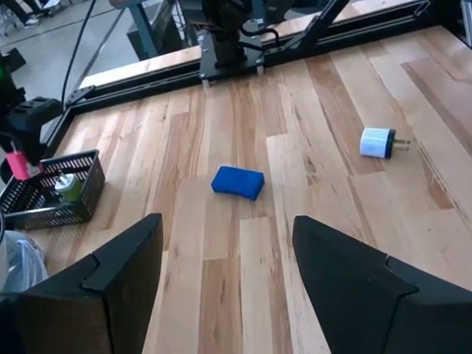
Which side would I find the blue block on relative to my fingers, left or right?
right

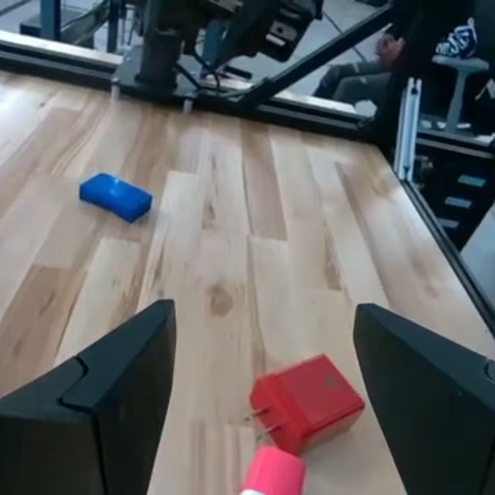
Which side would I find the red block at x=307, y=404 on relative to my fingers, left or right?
right

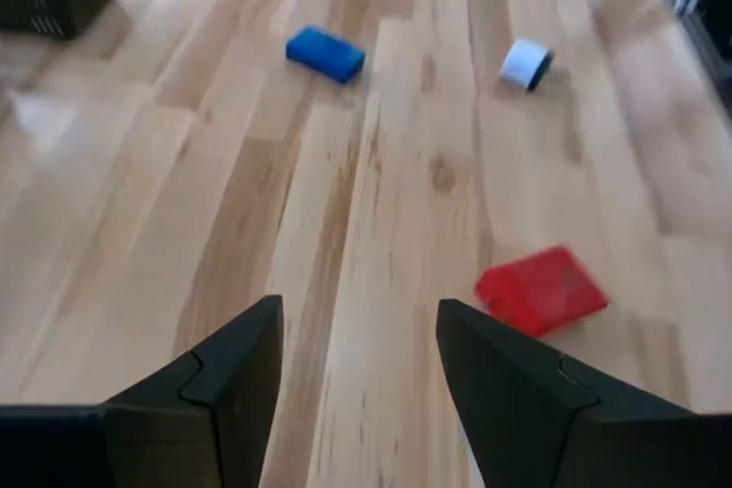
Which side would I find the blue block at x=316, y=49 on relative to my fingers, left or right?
left

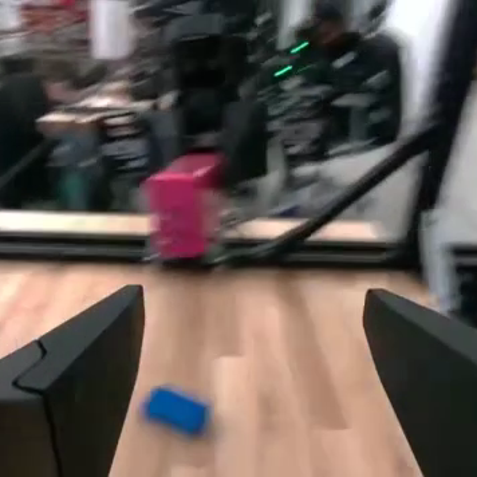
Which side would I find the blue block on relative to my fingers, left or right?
left

